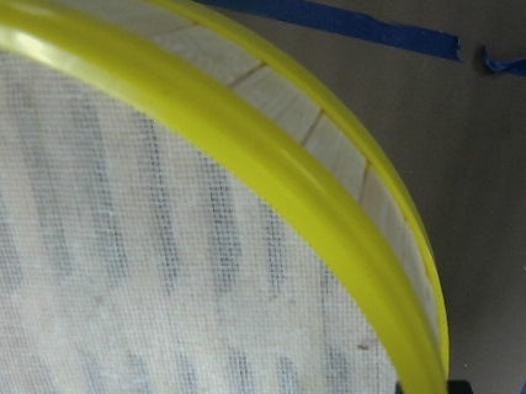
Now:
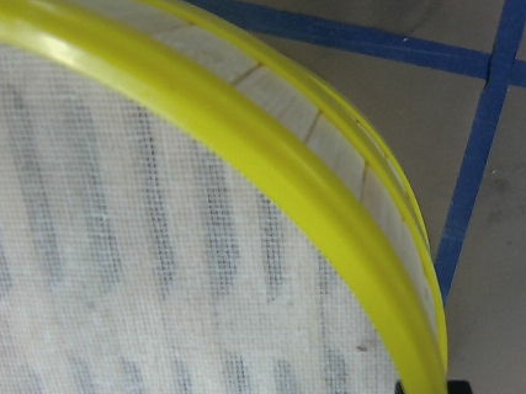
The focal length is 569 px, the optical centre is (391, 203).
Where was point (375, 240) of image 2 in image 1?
moved
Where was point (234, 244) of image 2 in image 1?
moved
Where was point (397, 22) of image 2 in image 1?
out of view
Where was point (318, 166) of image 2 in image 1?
moved
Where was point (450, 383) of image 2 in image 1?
on the gripper
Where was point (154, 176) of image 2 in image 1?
moved
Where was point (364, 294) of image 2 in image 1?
moved
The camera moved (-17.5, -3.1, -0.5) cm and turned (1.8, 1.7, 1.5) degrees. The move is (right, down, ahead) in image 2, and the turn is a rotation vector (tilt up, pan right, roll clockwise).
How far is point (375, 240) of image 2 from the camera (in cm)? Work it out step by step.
Match in image 1: it moved, so can't triangulate
Depth ≈ 10.8 cm
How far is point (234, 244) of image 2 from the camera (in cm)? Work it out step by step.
Match in image 1: it moved, so can't triangulate
Depth ≈ 14.5 cm
